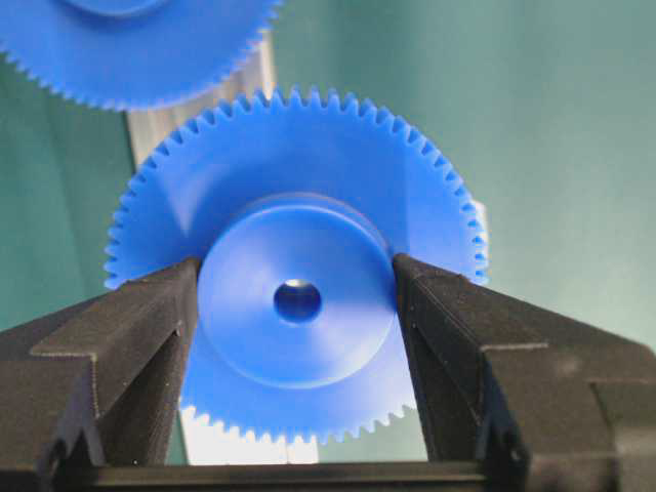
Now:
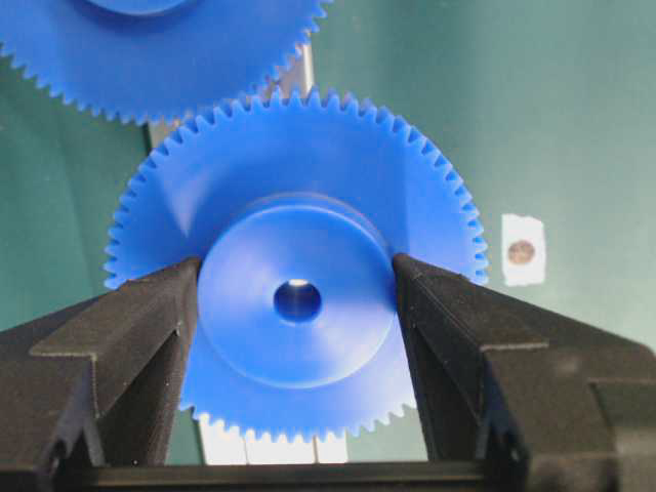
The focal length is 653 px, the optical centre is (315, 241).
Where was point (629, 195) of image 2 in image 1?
[560, 176]
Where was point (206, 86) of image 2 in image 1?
[176, 75]
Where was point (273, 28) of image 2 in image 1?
[233, 24]
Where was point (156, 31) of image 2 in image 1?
[132, 28]
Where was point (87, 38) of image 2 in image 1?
[73, 35]
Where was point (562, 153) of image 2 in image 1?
[498, 139]
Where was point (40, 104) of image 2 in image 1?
[31, 94]
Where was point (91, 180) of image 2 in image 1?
[78, 168]
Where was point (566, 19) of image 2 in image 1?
[496, 20]
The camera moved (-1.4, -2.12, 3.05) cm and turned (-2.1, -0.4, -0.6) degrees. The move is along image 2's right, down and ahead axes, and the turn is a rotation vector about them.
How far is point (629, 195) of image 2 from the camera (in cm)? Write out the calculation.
In image 1: (560, 176)
Lens distortion: small
Corrected for the turn = (560, 176) rotated by (2.1, 0.4, 0.6) degrees = (567, 154)
Disparity in x = 567 - 629 = -62 px
Pixels from centre = 567 - 315 = 252 px
Depth = (focal length * move right - pixels from centre * move ahead) / disparity = (653 * (-1.4) - 252 * 3.05) / (-62) = (-914.2 - 768.6) / (-62) = -1682.8 / (-62) = 27.1 cm
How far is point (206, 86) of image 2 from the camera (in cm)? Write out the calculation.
In image 1: (176, 75)
Lens distortion: small
Corrected for the turn = (176, 75) rotated by (2.1, 0.4, 0.6) degrees = (181, 48)
Disparity in y = 48 - 86 = -38 px
Pixels from centre = 48 - 241 = -193 px
Depth = (focal length * move down - pixels from centre * move ahead) / disparity = (653 * (-2.12) - (-193) * 3.05) / (-38) = (-1384.36 - (-588.65)) / (-38) = -795.71 / (-38) = 20.9 cm
